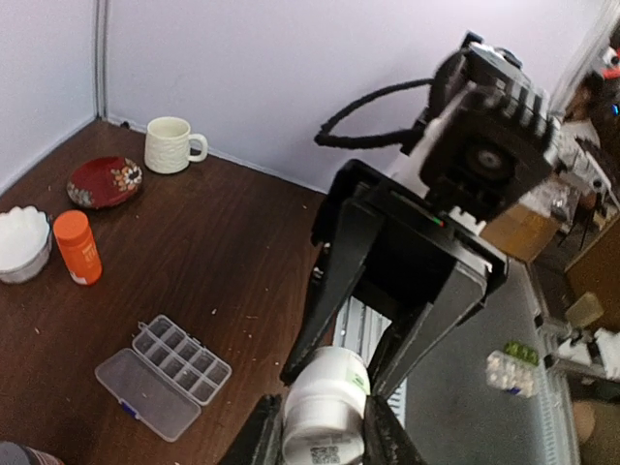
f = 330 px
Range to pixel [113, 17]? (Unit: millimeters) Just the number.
548
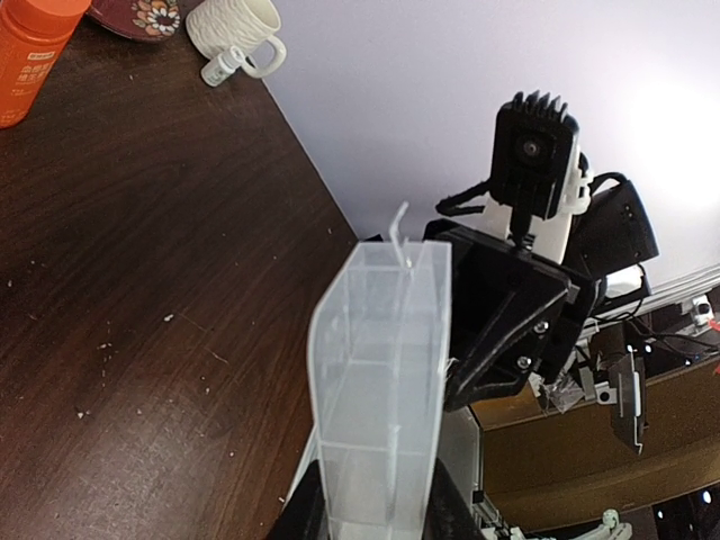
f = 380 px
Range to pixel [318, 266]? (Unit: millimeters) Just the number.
482
